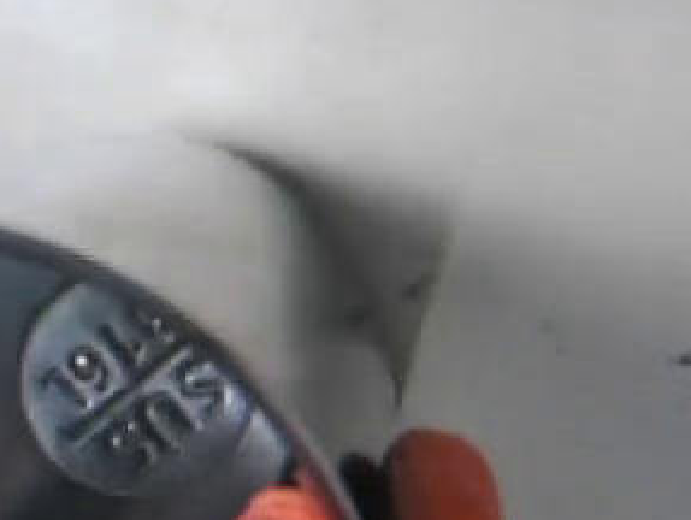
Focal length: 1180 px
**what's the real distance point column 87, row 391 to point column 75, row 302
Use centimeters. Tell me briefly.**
Estimated: 1.2 cm.

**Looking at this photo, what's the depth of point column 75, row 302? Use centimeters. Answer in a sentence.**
Its depth is about 15.0 cm.

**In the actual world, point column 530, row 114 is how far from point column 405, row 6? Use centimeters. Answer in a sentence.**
I'd say 2.1 cm.

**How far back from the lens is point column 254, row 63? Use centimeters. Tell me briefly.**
Estimated at 16.3 cm.

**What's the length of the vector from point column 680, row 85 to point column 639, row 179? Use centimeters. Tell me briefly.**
Roughly 1.3 cm.

